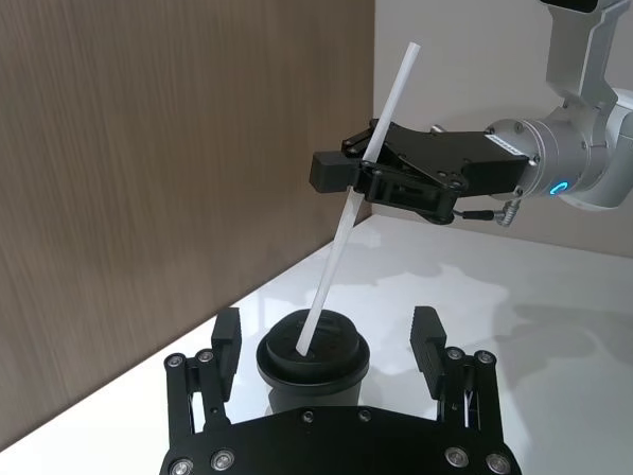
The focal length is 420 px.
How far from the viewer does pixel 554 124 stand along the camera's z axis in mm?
286

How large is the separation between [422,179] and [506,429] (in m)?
0.280

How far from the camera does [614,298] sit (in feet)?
1.961

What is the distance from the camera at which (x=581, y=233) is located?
0.736 meters

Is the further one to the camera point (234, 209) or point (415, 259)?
point (415, 259)

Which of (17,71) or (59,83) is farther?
(59,83)

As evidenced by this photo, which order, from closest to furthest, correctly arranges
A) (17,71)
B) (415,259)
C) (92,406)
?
(17,71), (92,406), (415,259)

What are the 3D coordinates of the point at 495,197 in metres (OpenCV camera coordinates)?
(0.128, -0.028, 0.298)

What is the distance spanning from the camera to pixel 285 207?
0.655 metres

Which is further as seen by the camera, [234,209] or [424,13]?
[424,13]

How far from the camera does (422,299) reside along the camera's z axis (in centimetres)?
59.5

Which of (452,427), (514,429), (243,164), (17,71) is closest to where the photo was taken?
(452,427)

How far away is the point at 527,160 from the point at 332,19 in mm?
502

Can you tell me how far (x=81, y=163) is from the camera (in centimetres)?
37.5

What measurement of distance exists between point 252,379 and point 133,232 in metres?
0.200

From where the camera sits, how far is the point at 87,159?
37.9 centimetres

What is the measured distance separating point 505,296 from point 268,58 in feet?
1.542

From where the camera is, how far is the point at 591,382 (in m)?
0.436

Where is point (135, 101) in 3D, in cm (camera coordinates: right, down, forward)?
(-18.0, -13.5, 40.8)

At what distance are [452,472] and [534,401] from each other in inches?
14.00

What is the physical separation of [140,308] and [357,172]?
0.333 m

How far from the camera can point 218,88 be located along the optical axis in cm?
49.5

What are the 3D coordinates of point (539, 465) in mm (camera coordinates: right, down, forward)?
(184, 189, 344)
